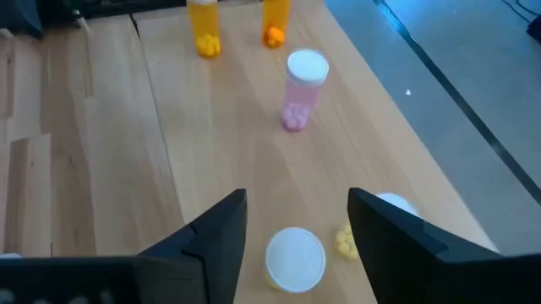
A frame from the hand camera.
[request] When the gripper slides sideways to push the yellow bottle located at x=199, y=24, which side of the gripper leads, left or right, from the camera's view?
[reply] left
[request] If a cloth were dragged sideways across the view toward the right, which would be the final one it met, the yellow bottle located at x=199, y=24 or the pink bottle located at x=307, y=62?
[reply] the pink bottle
